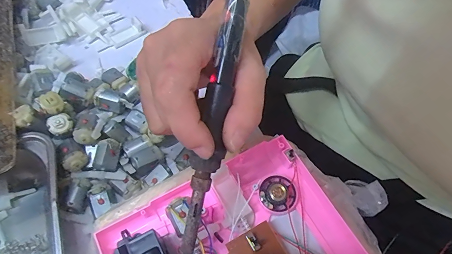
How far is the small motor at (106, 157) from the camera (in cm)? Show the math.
Opposite edges: (110, 138), (103, 170)
True size ~ 2.9 cm
Size in the image = sqrt((110 - 103)**2 + (170 - 138)**2) = 33 px
Focal length ~ 310 px
Depth = focal length * true size / size in the image = 310 * 2.9 / 33 = 27.2 cm
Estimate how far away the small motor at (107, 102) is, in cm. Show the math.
Opposite edges: (94, 99), (125, 107)
True size ~ 3.0 cm
Size in the image = sqrt((125 - 94)**2 + (107 - 99)**2) = 32 px
Depth = focal length * true size / size in the image = 310 * 3.0 / 32 = 29.1 cm
